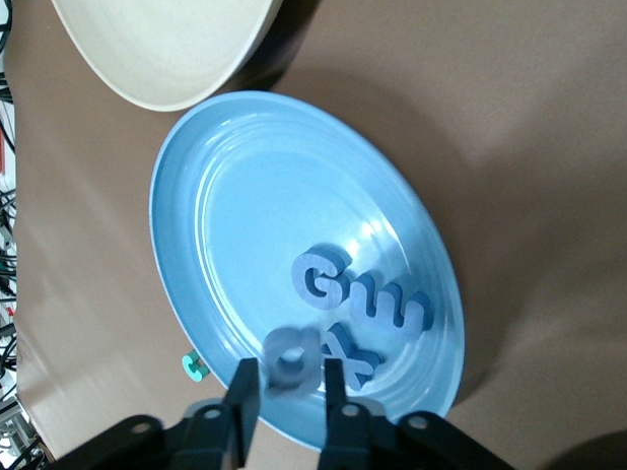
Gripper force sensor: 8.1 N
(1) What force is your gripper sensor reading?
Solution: My gripper force sensor reads 8.1 N.
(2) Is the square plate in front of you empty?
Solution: The plate is round, and it isn't empty.
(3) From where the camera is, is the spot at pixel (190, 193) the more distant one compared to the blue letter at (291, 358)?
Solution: yes
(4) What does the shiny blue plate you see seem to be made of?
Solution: Glazed ceramic or plastic.
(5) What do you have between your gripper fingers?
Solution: A bluish O-shaped piece.
